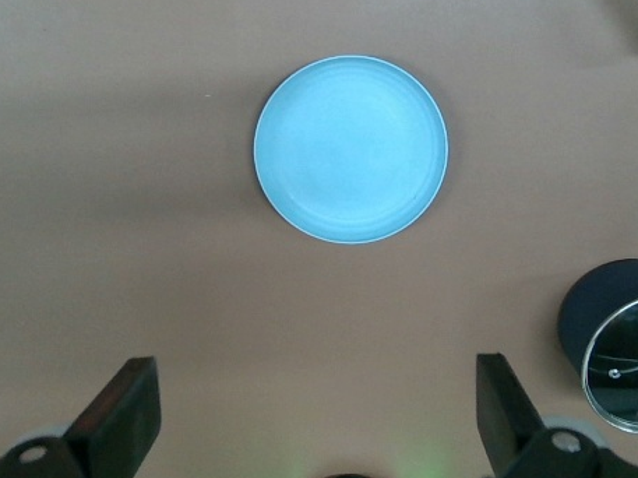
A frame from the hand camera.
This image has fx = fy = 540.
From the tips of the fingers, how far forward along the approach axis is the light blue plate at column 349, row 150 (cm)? 42.5 centimeters more.
